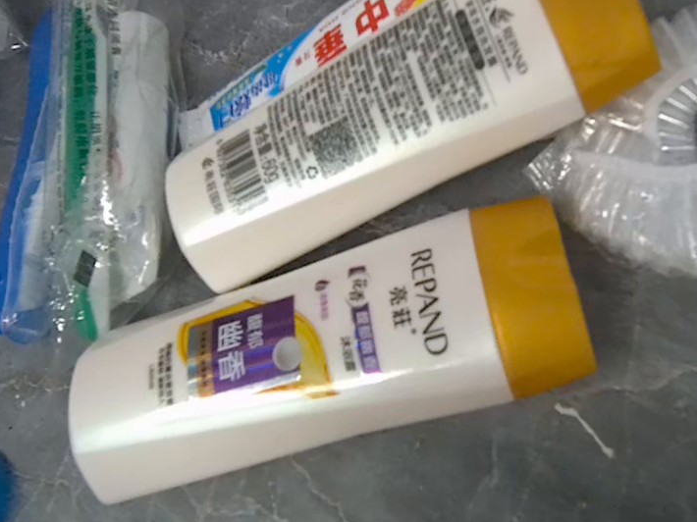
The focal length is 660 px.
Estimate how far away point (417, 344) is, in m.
0.14
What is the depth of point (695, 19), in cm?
15.5
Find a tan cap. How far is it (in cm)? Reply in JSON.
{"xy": [542, 337], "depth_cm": 13.1}
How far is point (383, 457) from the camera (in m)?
0.15
